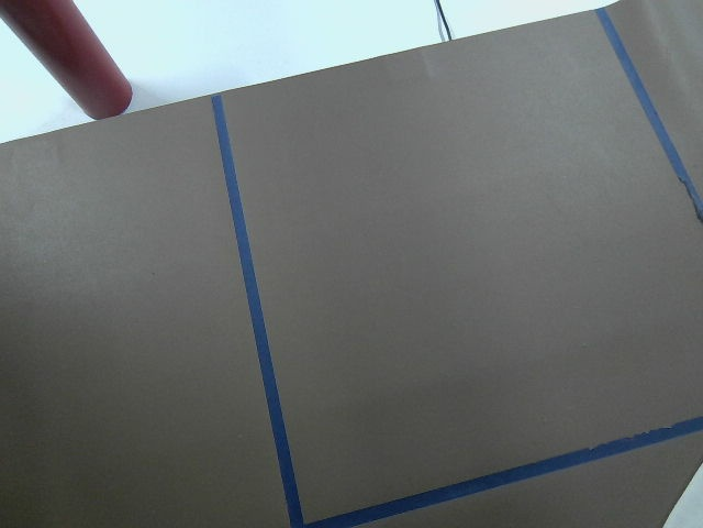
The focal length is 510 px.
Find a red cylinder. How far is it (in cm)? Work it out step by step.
Pixel: (66, 54)
Opposite edges: (47, 69), (91, 29)
Apparent span = √((91 - 47)² + (69 - 29)²) = 59 px
Real span ≈ 6.0 cm
Distance = focal length · real span / apparent span = 510 · 6.0 / 59 = 51.9 cm
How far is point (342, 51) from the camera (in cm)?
63.9
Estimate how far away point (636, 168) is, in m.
0.467
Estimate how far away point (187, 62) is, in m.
0.639
